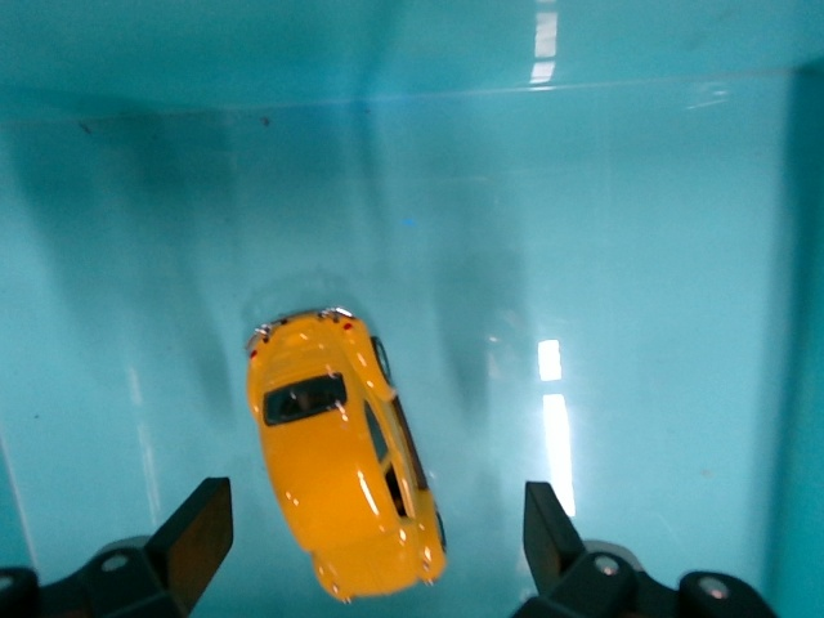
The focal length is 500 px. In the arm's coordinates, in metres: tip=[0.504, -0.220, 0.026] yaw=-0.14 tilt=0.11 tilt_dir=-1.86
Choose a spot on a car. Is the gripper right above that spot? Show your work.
Car: pixel (341, 451)
Spot straight below the gripper: (382, 492)
Gap right in the image ≈ -0.010 m
Gap up in the image ≈ 0.025 m
Image right, in the arm's axes = (cos(yaw), sin(yaw)) = (cos(-0.14), sin(-0.14)) = (0.990, -0.140)
Image up, in the arm's axes = (-sin(yaw), cos(yaw)) = (0.140, 0.990)
Move = gap right · image right + gap up · image up = -0.010 · (0.990, -0.140) + 0.025 · (0.140, 0.990) = (-0.006, 0.026) m
New position = tip + move = (0.504, -0.220) + (-0.006, 0.026) = (0.498, -0.194) m
Distance to move = √((-0.006)² + 0.026²) = 0.027 m
Lined up (within 0.02 m)? 0.027 ≥ 0.02, so no
